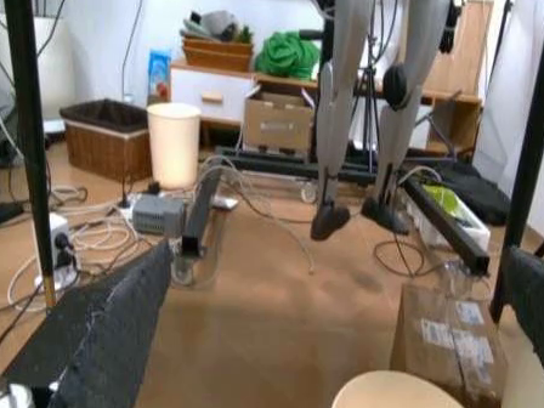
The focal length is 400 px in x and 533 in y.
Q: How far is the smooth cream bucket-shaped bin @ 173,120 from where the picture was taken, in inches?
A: 69.5 inches
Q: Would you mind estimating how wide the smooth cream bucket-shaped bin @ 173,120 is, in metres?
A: 0.214 metres
